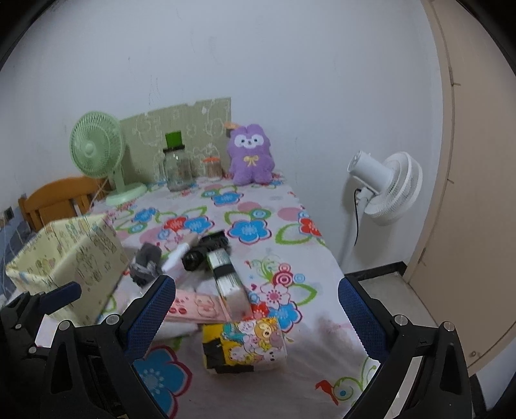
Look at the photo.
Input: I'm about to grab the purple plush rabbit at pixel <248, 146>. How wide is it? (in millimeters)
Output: Approx. 125 mm
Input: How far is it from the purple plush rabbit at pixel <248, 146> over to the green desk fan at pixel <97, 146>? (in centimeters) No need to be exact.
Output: Approx. 46 cm
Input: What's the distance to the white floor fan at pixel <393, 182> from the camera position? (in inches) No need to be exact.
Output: Approx. 21 in
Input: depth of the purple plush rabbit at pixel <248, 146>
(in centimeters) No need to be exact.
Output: Approx. 57 cm
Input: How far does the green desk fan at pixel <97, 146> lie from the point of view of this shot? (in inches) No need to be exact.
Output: Approx. 16 in
